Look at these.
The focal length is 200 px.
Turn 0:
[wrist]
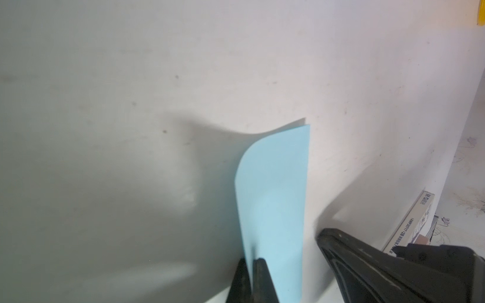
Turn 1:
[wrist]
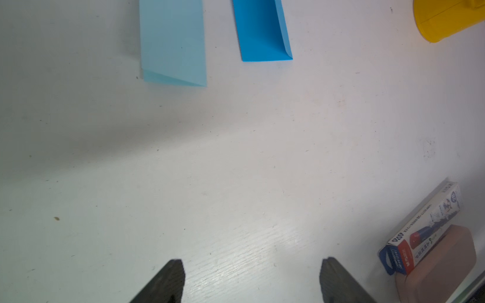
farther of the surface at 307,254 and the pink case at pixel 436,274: The pink case at pixel 436,274
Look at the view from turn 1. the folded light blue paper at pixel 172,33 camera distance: 172 mm
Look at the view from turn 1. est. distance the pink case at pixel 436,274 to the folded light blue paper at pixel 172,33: 455 mm
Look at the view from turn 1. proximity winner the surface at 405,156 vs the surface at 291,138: The surface at 291,138
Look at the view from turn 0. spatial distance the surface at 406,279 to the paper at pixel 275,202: 93 mm
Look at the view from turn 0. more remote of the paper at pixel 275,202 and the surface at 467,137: The surface at 467,137
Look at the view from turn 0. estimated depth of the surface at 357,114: 120 mm
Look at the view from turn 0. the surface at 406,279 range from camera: 108 mm
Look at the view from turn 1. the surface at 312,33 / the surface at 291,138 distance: 131 mm
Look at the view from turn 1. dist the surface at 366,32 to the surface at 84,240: 410 mm
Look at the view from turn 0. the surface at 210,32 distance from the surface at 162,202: 51 mm
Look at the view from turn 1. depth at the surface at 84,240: 173 mm
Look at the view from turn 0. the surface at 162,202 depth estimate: 65 mm
